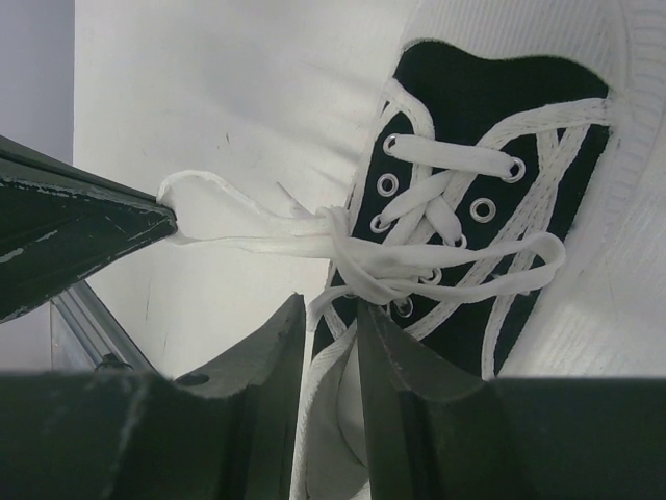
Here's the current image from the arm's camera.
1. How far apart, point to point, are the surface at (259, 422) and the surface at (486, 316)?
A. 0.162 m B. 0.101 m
B
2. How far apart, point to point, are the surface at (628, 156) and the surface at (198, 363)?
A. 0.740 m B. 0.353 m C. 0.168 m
B
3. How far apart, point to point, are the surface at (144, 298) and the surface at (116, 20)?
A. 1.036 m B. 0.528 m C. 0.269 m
C
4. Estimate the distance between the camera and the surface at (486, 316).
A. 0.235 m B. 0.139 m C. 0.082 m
B
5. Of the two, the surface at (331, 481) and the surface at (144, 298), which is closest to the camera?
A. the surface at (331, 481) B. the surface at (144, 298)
A
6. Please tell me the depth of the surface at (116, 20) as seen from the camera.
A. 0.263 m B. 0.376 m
B
